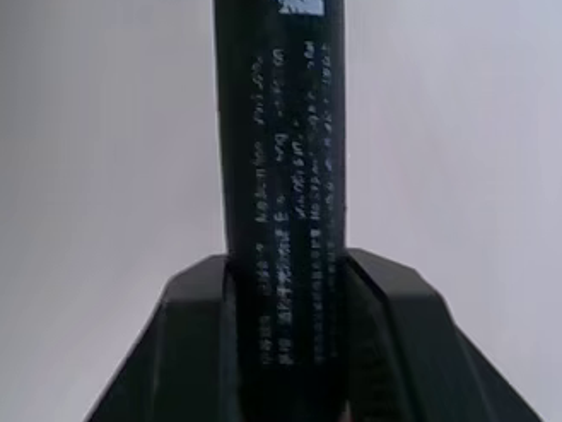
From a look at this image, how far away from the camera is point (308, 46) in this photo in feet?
0.266

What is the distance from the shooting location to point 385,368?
7.0 cm

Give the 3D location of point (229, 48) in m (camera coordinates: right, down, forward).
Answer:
(-0.006, -0.020, 0.083)

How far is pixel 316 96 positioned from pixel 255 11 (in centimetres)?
1.2

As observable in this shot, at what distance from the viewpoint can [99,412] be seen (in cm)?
6.3

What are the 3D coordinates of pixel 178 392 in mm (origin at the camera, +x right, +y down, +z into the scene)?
(-10, 17, 64)

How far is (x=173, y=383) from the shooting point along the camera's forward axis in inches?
2.53

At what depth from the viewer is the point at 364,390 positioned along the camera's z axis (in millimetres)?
79

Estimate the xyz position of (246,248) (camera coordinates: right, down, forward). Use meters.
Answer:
(-0.004, 0.005, 0.085)

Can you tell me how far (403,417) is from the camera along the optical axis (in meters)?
0.063

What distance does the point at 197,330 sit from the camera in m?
0.070

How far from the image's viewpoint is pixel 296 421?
8.7cm

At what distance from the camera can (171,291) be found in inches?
3.13
